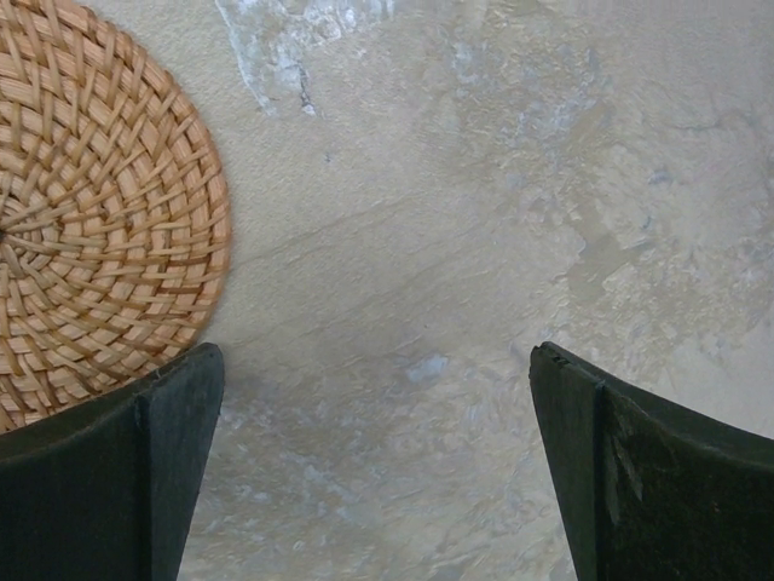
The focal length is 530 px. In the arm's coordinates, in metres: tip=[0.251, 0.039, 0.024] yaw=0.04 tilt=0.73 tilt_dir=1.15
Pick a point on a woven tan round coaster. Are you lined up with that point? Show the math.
Woven tan round coaster: pixel (45, 202)
Going straight down, the gripper lands at: (351, 330)
Gap right in the image ≈ -0.078 m
Gap up in the image ≈ 0.044 m
Image right, in the arm's axes = (cos(yaw), sin(yaw)) = (cos(0.04), sin(0.04)) = (0.999, 0.040)
Image up, in the arm's axes = (-sin(yaw), cos(yaw)) = (-0.040, 0.999)
Move = gap right · image right + gap up · image up = -0.078 · (0.999, 0.040) + 0.044 · (-0.040, 0.999) = (-0.080, 0.041) m
Goal = tip + move = (0.251, 0.039) + (-0.080, 0.041) = (0.171, 0.080) m
Length of the move = √((-0.080)² + 0.041²) = 0.090 m
Lined up (within 0.02 m)? 0.090 ≥ 0.02, so no
